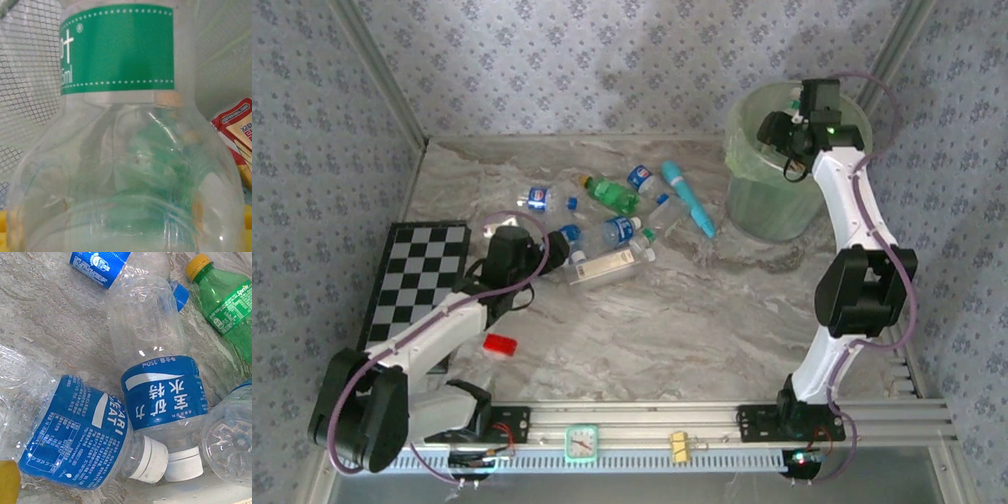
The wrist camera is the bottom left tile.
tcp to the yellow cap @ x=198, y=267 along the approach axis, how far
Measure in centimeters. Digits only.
24.3

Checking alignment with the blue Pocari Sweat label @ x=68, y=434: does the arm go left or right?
left

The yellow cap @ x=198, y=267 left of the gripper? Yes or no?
No

